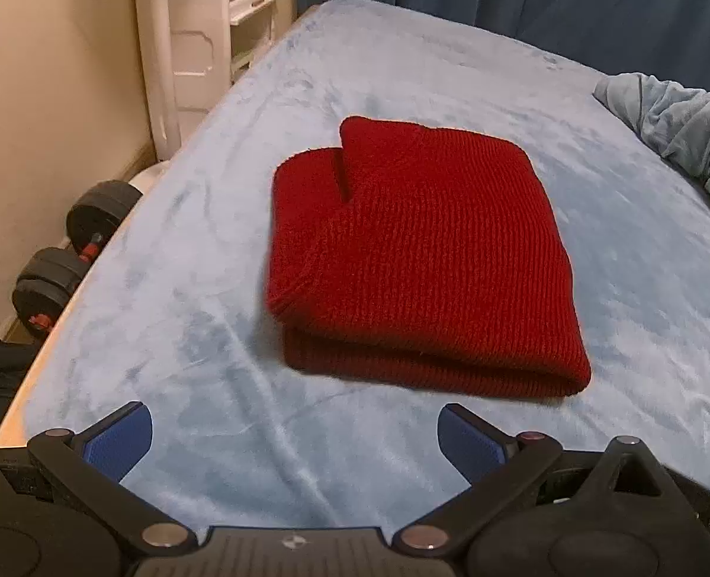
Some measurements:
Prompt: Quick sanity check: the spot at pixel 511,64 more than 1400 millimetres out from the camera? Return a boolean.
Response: false

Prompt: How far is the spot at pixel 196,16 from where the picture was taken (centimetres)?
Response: 88.2 centimetres or so.

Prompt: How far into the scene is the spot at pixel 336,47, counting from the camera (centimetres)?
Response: Its depth is about 85.2 centimetres.

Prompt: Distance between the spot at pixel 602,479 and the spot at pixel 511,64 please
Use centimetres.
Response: I get 118.3 centimetres.

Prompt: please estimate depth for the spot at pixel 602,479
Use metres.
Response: Looks like 0.075 metres.

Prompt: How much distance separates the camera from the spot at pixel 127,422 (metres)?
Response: 0.111 metres.

